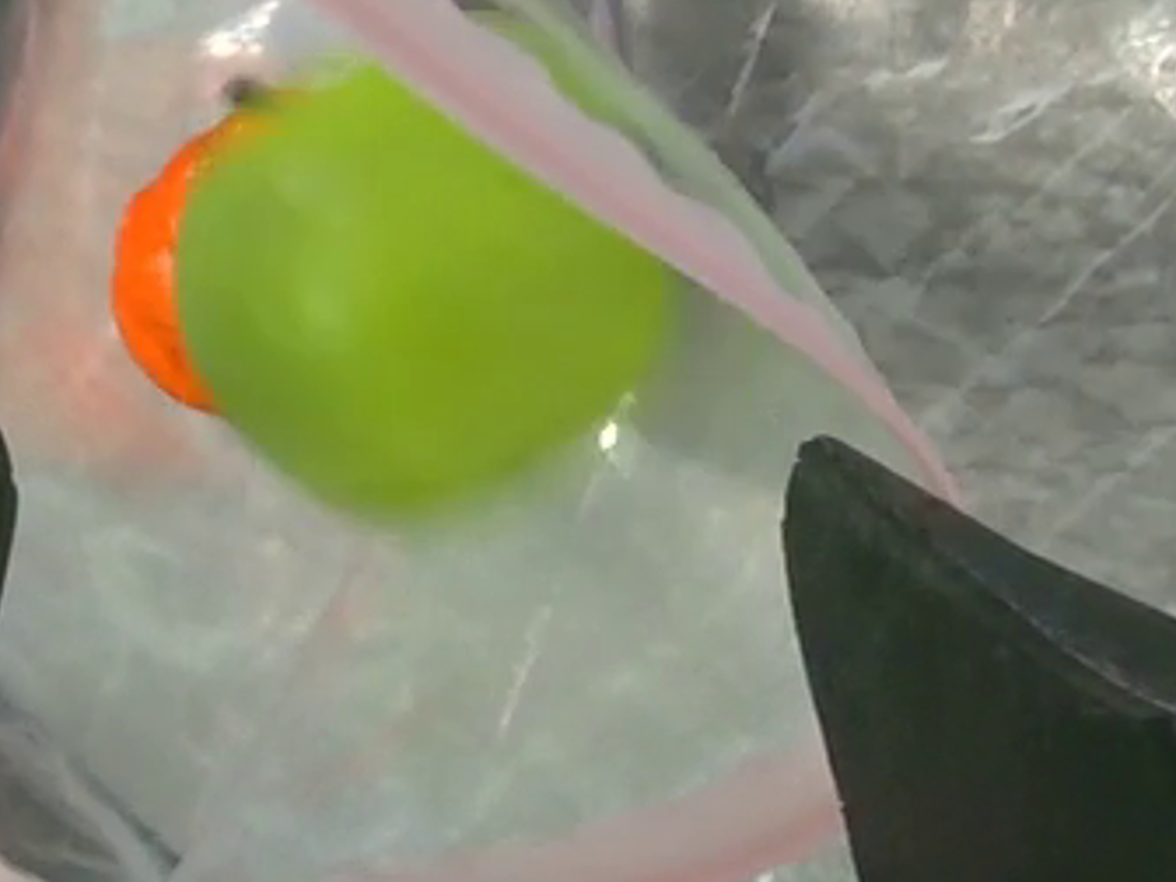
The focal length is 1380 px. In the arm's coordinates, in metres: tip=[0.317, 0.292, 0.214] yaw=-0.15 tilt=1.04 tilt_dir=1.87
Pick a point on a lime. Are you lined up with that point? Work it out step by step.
Lime: pixel (411, 288)
Spot straight below the gripper: (948, 393)
Error right in the image ≈ -0.047 m
Error up in the image ≈ 0.021 m
Image right, in the arm's axes = (cos(yaw), sin(yaw)) = (cos(-0.15), sin(-0.15)) = (0.989, -0.149)
Image up, in the arm's axes = (-sin(yaw), cos(yaw)) = (0.149, 0.989)
Move = error right * image right + error up * image up = -0.047 * (0.989, -0.149) + 0.021 * (0.149, 0.989) = (-0.043, 0.028) m
Target = tip + move = (0.317, 0.292) + (-0.043, 0.028) = (0.274, 0.320) m
Length of the move = sqrt((-0.043)^2 + 0.028^2) = 0.051 m
Lined up (within 0.02 m)? 0.051 >= 0.02, so no
